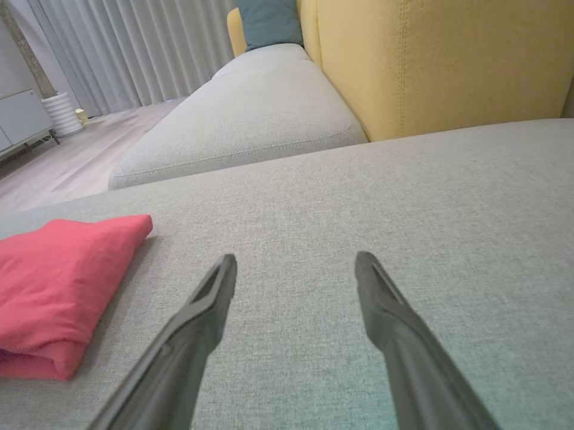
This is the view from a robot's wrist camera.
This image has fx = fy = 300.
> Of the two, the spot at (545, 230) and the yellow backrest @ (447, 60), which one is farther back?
The yellow backrest @ (447, 60) lies farther out.
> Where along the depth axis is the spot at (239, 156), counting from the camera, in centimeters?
Close to 57.9 centimeters.
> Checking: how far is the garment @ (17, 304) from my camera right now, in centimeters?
I'd say 16.9 centimeters.
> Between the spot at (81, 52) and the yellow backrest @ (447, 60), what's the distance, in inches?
Around 160.8 inches, point to point.
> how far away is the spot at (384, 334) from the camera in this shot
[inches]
That's 3.0 inches.
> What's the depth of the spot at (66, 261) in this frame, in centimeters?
19.4 centimeters or so.
